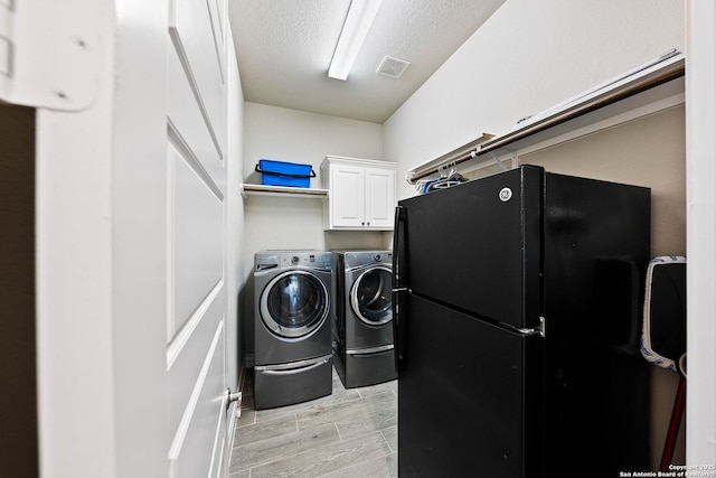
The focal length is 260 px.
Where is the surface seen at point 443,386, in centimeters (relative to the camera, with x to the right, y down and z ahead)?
(36, 63, 110)

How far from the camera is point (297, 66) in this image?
7.38 feet

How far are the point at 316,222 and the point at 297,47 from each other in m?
1.70

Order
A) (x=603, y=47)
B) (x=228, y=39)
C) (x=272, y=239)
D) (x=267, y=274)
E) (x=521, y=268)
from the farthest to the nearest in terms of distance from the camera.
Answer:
1. (x=272, y=239)
2. (x=267, y=274)
3. (x=228, y=39)
4. (x=603, y=47)
5. (x=521, y=268)

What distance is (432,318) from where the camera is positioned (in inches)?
45.4

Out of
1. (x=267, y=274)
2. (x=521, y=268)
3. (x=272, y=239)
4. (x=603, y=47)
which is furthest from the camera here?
(x=272, y=239)

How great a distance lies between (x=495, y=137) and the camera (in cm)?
154

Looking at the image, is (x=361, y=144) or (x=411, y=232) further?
(x=361, y=144)

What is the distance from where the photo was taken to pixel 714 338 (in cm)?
48

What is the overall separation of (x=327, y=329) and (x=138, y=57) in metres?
2.28

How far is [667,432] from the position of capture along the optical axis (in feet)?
3.18

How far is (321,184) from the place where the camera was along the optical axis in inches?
123

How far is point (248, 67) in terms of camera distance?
2.28 meters

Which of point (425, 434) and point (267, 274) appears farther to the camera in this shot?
point (267, 274)

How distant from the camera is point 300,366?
7.24 ft

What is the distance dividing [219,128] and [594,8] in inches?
69.1

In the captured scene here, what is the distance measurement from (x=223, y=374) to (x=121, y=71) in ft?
3.04

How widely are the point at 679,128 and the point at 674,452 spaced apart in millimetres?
1209

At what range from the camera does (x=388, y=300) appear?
256cm

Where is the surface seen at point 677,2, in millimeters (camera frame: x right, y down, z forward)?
(1191, -880, 966)

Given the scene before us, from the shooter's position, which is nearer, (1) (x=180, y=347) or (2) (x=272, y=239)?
(1) (x=180, y=347)

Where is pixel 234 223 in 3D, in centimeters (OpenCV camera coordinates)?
(-97, -12, 203)

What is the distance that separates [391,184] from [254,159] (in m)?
1.55
